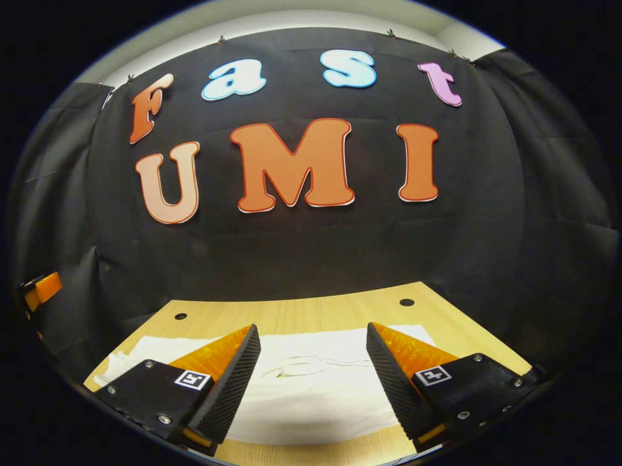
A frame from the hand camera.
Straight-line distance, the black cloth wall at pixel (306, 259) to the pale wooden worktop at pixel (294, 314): 22.6 centimeters.
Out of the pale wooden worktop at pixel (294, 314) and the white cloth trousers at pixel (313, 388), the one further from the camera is the pale wooden worktop.
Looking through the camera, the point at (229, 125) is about 54.7 centimeters away.
